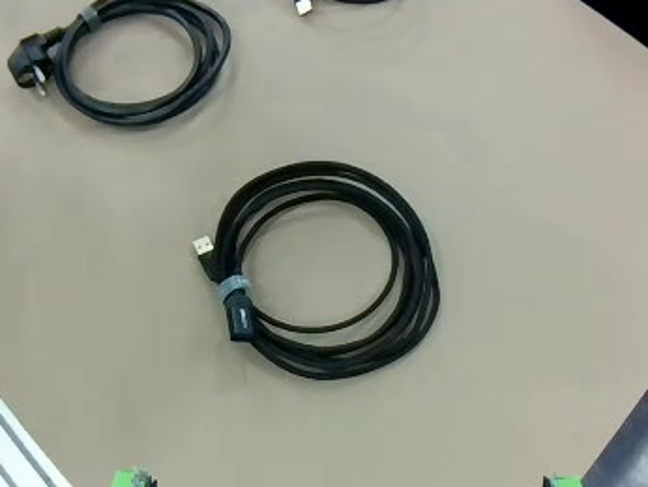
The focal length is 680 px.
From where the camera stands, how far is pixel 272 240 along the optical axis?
1.590 feet

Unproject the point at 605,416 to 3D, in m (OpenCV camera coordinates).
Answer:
(0.194, 0.117, 0.426)

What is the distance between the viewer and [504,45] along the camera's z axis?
1.854 ft

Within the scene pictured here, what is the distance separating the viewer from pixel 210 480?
0.411 metres

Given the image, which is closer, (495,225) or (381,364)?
(381,364)

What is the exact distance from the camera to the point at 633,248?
482 millimetres

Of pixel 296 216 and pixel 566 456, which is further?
pixel 296 216

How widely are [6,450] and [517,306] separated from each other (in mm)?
462

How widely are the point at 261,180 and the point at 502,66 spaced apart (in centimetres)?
23.5

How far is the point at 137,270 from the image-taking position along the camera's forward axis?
47.4 cm

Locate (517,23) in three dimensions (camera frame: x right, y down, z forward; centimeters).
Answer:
(17.5, -20.2, 57.8)

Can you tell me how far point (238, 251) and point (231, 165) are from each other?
7.8cm

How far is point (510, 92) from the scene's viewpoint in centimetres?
54.2

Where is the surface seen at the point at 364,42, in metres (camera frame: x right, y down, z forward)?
(0.034, -0.174, 0.565)

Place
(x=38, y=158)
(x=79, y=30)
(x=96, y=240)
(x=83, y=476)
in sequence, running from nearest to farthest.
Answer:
(x=83, y=476) < (x=96, y=240) < (x=38, y=158) < (x=79, y=30)

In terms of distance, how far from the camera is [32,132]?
53.0 centimetres

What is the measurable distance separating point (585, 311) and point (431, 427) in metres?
0.142

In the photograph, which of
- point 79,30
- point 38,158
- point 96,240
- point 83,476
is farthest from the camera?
point 79,30

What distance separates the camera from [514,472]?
0.412 m

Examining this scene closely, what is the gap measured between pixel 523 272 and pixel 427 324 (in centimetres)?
8.6

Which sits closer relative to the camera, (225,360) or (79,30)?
(225,360)

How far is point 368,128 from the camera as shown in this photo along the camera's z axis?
1.725 ft

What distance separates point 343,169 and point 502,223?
0.124 metres
